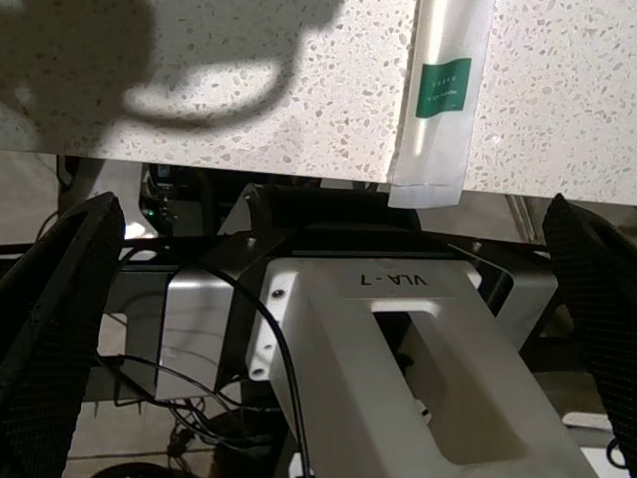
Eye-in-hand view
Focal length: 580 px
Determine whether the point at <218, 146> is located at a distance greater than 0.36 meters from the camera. Nope
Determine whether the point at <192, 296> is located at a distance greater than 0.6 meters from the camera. Nope
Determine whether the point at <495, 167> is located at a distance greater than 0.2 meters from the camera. Yep
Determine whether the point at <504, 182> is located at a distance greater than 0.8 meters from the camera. Nope
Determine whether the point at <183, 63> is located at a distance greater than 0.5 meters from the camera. Nope
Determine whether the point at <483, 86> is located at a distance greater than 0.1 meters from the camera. Yep
